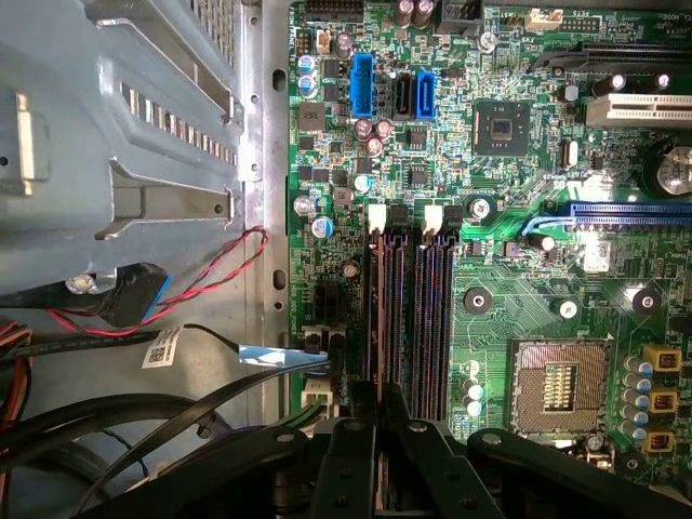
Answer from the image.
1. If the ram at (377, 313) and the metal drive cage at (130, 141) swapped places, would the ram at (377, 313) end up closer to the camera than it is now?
yes
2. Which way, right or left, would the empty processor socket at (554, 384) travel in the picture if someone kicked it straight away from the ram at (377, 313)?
right
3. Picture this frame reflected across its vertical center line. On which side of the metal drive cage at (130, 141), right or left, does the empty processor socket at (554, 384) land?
left
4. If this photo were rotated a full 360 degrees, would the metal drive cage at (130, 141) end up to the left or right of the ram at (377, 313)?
left
